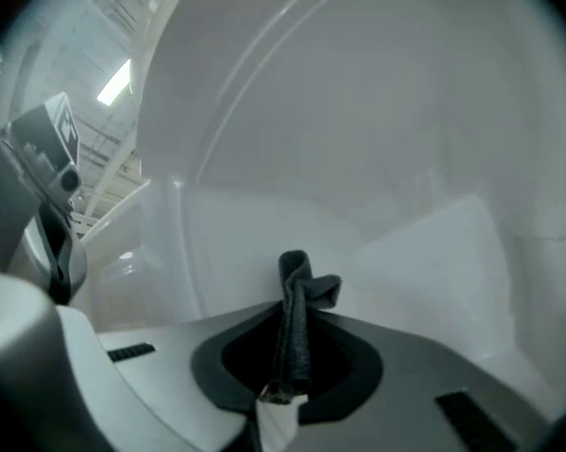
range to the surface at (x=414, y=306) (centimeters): 12.4
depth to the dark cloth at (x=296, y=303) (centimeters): 9.2
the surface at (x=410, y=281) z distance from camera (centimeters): 13.1
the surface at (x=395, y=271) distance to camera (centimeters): 14.3
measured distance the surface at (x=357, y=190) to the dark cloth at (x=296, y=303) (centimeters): 15.3
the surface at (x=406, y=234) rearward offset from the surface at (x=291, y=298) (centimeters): 4.0
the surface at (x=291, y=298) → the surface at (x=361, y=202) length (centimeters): 14.2
